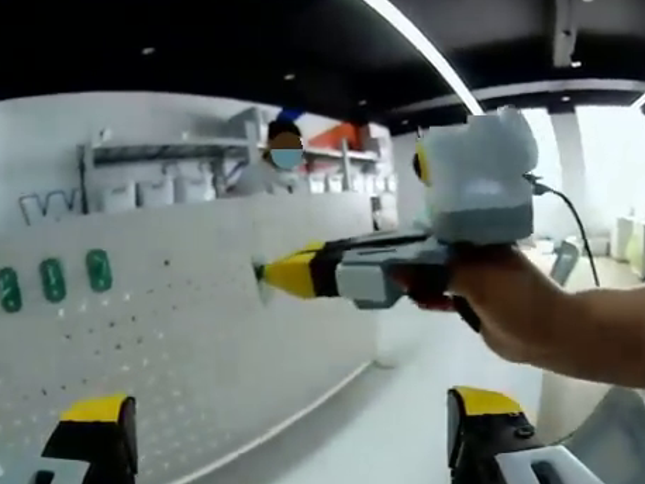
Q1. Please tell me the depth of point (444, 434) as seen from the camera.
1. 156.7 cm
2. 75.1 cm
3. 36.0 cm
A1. 3

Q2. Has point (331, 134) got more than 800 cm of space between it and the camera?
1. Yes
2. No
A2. 2

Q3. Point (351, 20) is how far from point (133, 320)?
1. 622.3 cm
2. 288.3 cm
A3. 2

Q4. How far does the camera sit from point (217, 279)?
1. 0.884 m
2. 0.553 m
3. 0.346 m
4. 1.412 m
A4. 3

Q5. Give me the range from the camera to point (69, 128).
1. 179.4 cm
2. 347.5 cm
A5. 1

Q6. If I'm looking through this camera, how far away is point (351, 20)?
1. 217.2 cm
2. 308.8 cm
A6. 1

